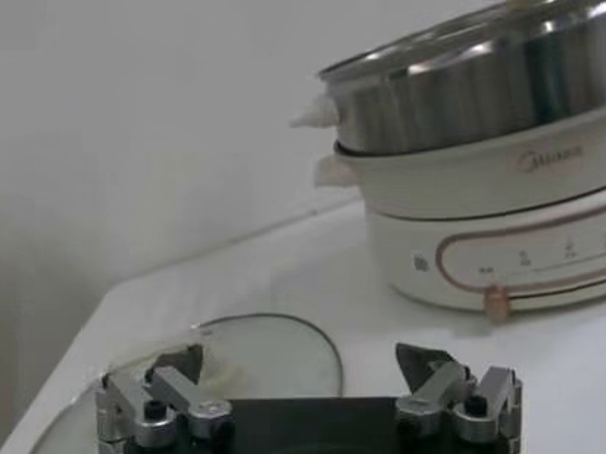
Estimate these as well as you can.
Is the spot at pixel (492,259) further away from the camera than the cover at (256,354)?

No

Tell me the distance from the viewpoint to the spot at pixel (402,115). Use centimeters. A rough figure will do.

36

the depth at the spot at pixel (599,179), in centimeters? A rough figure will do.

33

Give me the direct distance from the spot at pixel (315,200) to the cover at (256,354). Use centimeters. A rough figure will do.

38

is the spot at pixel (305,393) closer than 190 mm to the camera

No

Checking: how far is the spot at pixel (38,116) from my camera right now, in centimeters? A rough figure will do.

71

